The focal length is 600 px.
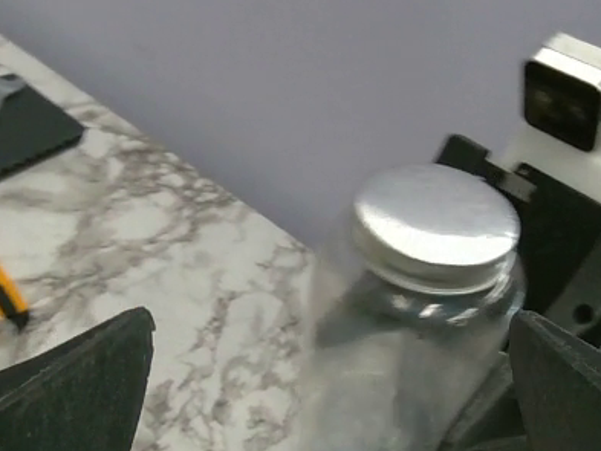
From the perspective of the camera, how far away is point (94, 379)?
0.392 ft

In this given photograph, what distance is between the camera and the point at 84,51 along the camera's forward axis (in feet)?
2.605

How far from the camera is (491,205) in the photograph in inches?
7.57

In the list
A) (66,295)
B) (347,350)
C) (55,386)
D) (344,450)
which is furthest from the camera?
(66,295)

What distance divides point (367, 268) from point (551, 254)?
123 mm

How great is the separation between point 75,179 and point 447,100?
0.415 meters

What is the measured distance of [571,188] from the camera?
262 mm

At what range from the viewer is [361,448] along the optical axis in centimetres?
21.4

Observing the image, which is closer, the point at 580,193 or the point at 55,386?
the point at 55,386

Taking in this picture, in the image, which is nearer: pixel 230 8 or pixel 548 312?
pixel 548 312

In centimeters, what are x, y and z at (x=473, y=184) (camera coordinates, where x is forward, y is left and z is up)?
(20.1, -5.9, 1.4)

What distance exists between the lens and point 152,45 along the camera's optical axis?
763mm

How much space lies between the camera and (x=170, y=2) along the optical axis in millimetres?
729

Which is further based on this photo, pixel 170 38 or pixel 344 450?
pixel 170 38

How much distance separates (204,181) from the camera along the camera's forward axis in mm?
771

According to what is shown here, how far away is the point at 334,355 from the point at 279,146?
23.38 inches

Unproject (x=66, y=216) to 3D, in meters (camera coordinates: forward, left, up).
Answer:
(0.611, 0.228, 0.008)

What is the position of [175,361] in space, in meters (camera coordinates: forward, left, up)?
(0.551, 0.113, -0.124)

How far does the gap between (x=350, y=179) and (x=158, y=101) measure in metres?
0.268

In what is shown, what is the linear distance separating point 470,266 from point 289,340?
19.41 inches

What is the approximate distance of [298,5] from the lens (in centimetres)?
68.5

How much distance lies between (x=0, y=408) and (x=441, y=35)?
0.639m

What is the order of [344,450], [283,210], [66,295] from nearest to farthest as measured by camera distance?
[344,450]
[66,295]
[283,210]
